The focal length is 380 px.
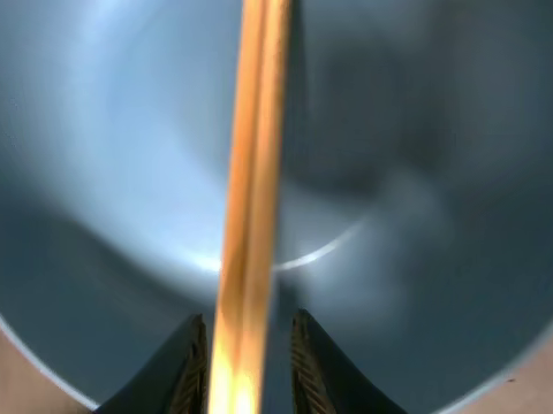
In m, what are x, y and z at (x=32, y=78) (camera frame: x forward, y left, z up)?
(0.138, 0.097, 0.051)

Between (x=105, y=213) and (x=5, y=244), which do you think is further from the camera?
(x=105, y=213)

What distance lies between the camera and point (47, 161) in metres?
0.146

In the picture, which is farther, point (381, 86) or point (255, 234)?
point (381, 86)

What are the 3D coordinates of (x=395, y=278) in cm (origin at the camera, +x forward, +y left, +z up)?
(13.3, -4.1, -2.5)

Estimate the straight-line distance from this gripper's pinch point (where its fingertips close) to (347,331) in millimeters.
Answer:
52

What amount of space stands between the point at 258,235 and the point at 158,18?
10.0 cm

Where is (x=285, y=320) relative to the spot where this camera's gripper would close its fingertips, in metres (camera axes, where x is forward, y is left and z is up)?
(0.051, -0.013, -0.010)

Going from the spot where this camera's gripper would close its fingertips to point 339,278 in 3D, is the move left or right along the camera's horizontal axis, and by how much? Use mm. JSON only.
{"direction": "right", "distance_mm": 33}

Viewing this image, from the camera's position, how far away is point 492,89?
0.384 feet

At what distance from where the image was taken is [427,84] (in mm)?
132

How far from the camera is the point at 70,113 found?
149 mm

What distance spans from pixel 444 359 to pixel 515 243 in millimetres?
36

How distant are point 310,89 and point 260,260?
0.225 feet

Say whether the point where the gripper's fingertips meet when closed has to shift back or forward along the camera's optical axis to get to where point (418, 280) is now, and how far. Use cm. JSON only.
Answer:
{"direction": "forward", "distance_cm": 3.2}

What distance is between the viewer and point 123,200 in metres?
0.155

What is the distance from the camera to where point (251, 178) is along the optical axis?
11.3 centimetres

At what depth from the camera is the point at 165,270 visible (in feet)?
0.507

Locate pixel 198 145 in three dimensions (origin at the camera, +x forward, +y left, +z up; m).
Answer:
(0.149, 0.032, 0.025)

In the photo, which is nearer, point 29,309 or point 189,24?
point 29,309

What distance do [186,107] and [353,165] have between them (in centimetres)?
6.9

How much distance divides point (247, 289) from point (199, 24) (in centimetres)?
10.4

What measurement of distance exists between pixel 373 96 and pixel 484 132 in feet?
0.123

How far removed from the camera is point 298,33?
138 millimetres

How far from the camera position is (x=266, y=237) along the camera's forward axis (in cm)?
11.2
